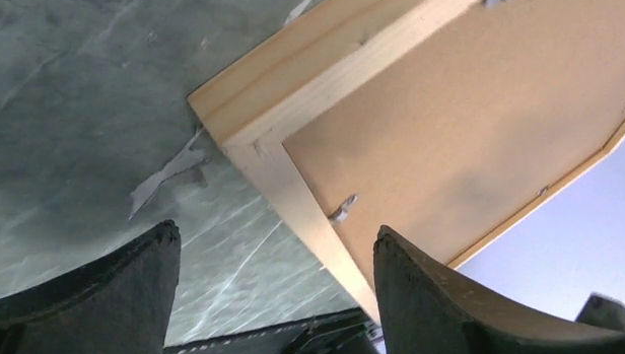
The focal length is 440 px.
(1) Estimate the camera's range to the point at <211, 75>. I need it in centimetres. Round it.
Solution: 12
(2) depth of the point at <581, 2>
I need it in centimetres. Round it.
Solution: 19
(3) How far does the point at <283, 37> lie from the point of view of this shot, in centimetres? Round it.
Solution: 12
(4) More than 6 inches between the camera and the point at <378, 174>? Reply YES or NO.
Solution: YES
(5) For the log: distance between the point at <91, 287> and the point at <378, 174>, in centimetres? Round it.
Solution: 14
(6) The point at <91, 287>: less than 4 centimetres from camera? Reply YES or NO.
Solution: NO
